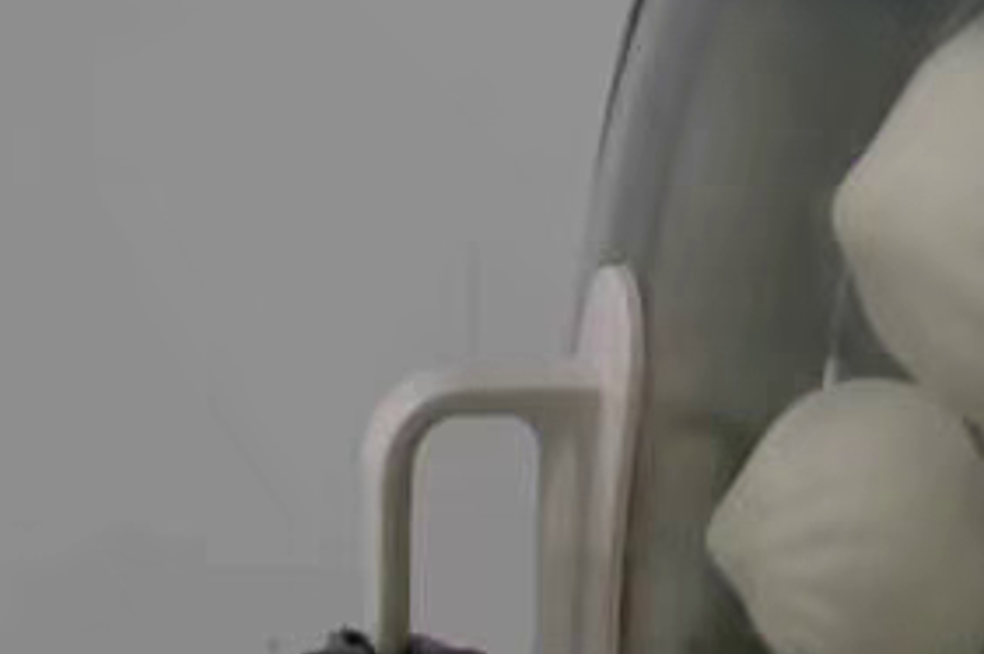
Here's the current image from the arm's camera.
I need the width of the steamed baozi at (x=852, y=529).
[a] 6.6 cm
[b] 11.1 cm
[a]
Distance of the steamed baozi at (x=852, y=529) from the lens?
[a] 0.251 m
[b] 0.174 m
[a]
